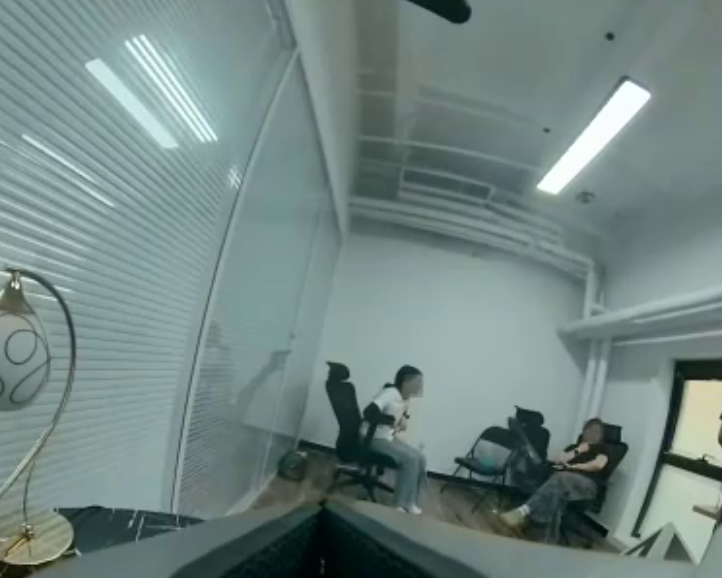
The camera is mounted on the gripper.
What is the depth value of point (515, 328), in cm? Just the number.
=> 309.1
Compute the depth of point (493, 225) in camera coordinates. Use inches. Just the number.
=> 117.3
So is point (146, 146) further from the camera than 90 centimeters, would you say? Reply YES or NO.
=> NO
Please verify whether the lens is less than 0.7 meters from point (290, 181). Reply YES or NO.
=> NO
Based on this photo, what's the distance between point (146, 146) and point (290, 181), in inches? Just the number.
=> 36.8
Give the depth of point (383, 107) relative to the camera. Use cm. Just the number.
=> 270.7
